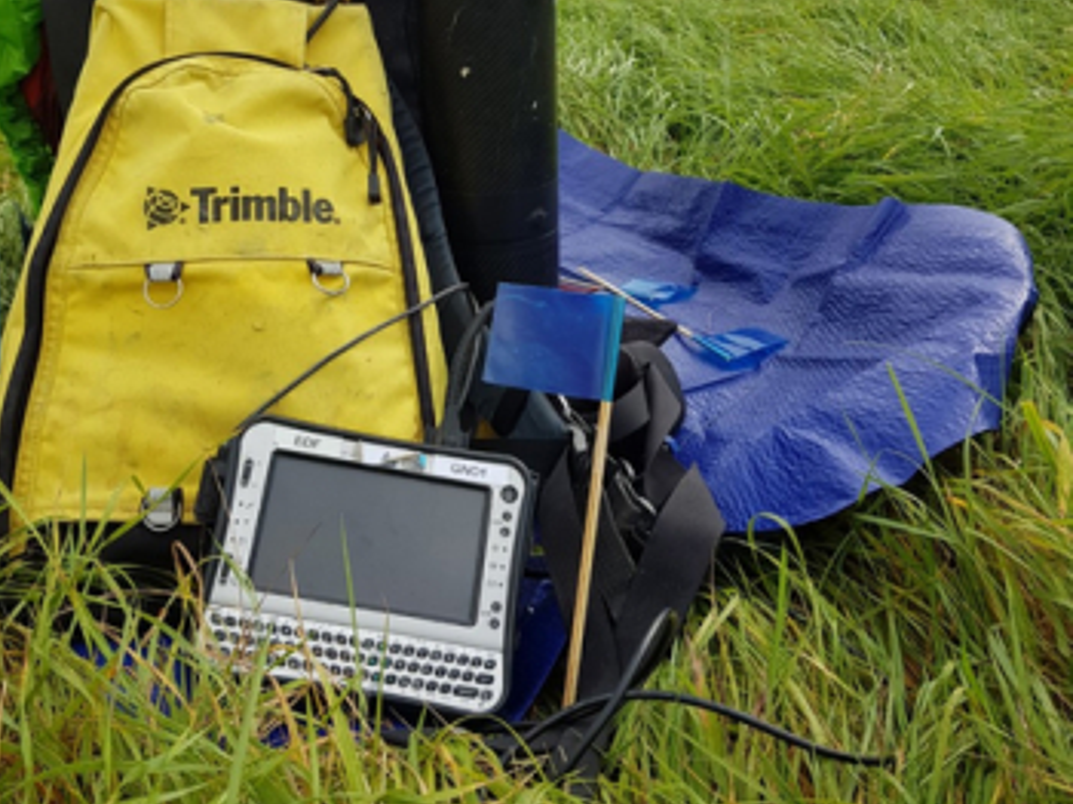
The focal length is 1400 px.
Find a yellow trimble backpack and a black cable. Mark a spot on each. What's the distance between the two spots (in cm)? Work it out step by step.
Yellow trimble backpack: at (210, 256), depth ≈ 99.2 cm
Black cable: at (697, 704), depth ≈ 79.8 cm
Difference in the image plane ≈ 40.0 cm
Depth difference = 99.2 - 79.8 = 19.4 cm
Total distance = sqrt(difference in the image plane^2 + depth difference^2) = sqrt(40.0^2 + 19.4^2) = 44.5 cm
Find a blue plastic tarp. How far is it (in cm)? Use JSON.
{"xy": [838, 320], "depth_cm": 132.7}
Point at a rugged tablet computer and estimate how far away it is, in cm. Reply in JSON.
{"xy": [369, 563], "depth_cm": 90.1}
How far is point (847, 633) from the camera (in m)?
0.936
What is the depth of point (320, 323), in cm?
100.3
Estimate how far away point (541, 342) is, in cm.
90.7
